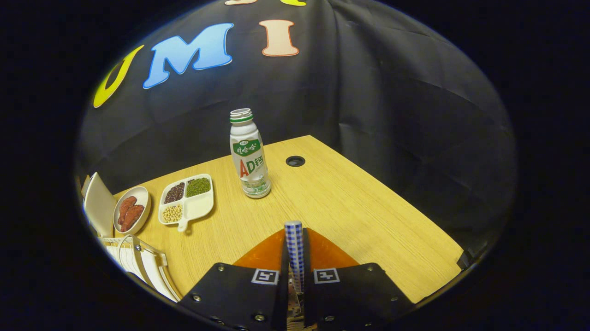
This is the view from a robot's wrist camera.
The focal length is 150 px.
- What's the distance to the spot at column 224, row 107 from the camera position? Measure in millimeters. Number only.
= 484
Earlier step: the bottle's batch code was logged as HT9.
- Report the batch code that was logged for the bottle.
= HT9
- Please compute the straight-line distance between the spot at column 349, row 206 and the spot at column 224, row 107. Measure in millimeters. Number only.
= 547
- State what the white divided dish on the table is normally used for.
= Holding different foods separately
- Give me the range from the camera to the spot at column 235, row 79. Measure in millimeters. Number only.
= 450
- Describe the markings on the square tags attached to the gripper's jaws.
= They are black-and-white square patterns resembling fiducial markers.
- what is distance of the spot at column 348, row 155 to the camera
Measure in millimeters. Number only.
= 745
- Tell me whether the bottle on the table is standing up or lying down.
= Standing upright
